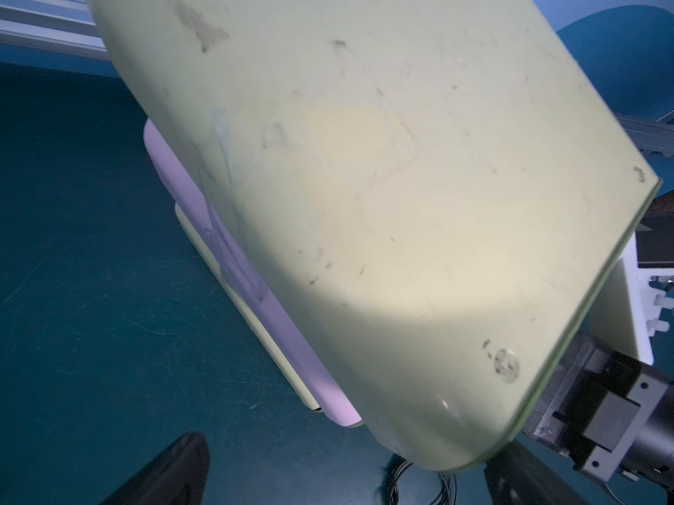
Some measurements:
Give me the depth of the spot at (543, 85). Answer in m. 0.132
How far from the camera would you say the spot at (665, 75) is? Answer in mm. 437
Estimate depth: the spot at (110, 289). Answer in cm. 25.8
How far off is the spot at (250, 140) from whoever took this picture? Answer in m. 0.088
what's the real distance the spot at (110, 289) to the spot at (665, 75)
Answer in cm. 79.2
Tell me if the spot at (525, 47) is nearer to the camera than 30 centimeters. yes
